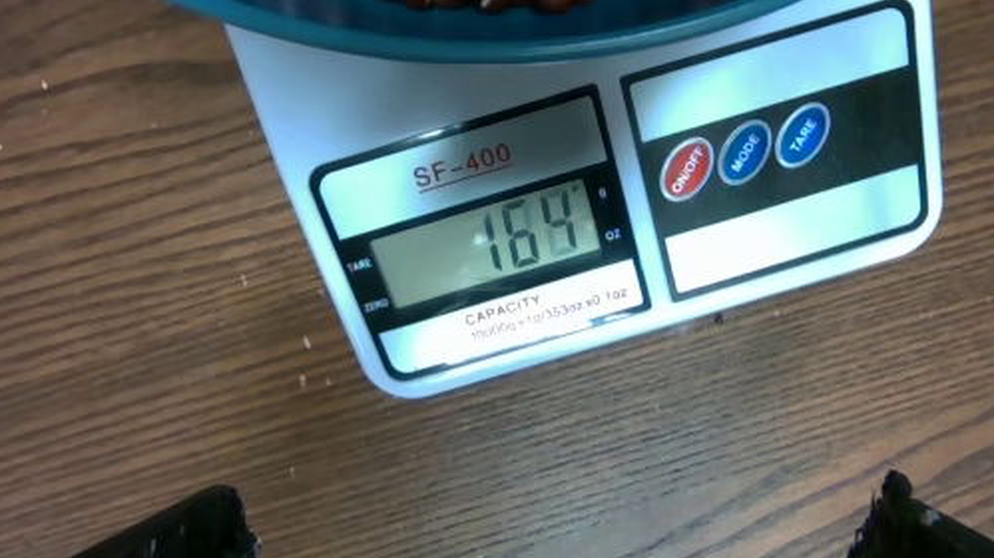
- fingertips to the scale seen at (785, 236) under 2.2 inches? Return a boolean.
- False
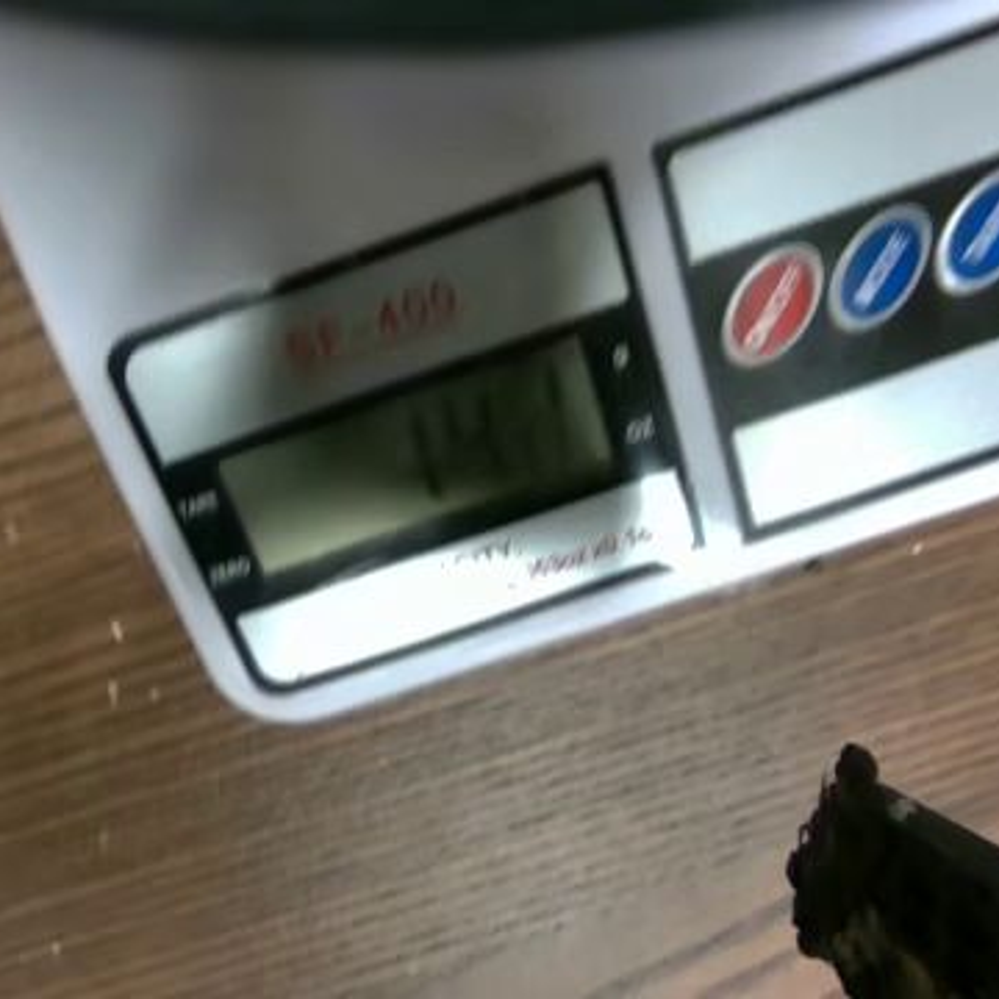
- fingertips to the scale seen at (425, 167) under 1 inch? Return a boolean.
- False
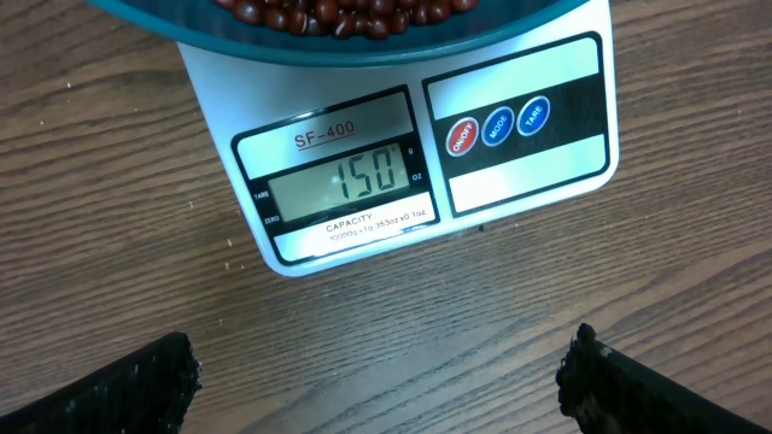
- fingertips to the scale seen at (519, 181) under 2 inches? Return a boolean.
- False
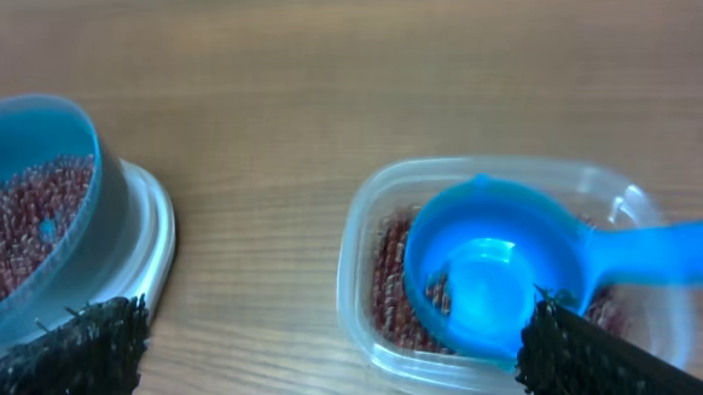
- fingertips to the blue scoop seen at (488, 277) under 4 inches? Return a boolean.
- False
